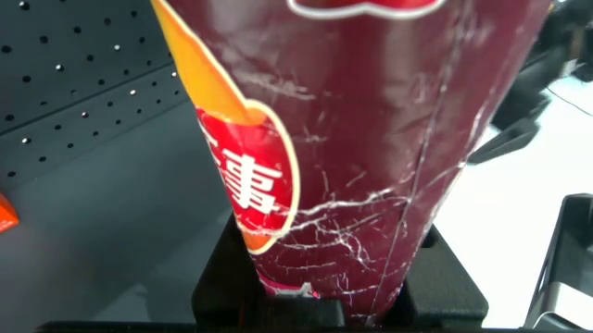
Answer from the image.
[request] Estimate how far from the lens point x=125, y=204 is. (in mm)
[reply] 286 millimetres
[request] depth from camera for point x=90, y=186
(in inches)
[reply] 11.4 inches
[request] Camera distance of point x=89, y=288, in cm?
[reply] 23.8 centimetres
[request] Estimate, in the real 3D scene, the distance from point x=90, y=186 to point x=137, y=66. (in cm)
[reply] 12.7 centimetres
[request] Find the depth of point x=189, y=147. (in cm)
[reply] 34.1 centimetres
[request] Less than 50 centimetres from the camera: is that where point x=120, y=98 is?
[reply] yep
